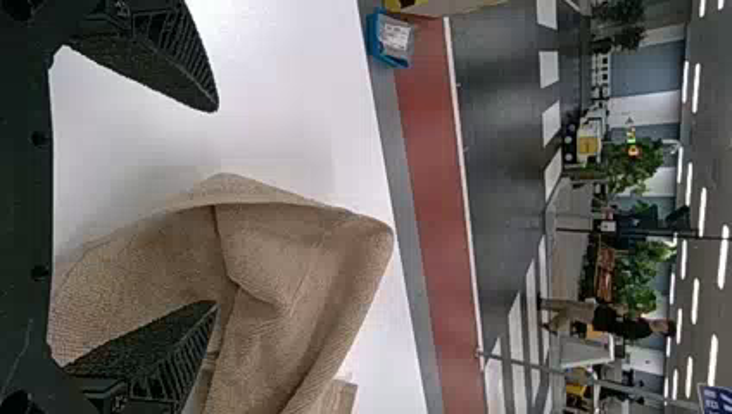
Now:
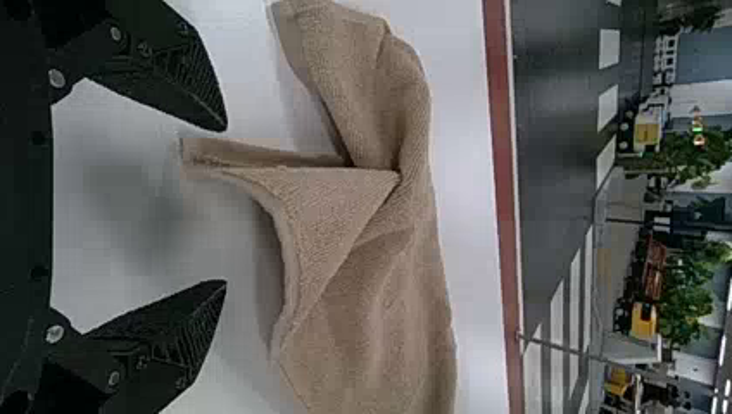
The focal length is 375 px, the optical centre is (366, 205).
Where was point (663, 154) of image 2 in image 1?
[604, 164]
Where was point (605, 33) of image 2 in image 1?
[543, 55]
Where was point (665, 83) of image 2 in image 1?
[602, 97]
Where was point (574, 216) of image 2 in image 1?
[525, 228]
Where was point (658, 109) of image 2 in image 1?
[597, 122]
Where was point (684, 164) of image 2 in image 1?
[622, 173]
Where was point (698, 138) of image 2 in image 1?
[632, 149]
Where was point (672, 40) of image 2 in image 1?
[605, 57]
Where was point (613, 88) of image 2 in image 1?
[555, 106]
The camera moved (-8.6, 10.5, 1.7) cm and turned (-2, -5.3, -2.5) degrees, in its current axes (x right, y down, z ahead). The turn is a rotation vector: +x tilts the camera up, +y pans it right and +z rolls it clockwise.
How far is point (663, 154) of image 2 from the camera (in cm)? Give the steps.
In image 1: (604, 164)
Lens distortion: small
Without the rotation = (604, 164) rotated by (2, 5.3, 2.5) degrees = (659, 159)
Disparity in y = 159 - 154 = 5 px, too small to triangulate
Depth ≈ 733.5 cm
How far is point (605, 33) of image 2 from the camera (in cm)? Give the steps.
In image 1: (543, 55)
Lens distortion: small
Without the rotation = (543, 55) rotated by (2, 5.3, 2.5) degrees = (598, 41)
Disparity in y = 41 - 33 = 8 px, too small to triangulate
Depth ≈ 567.0 cm
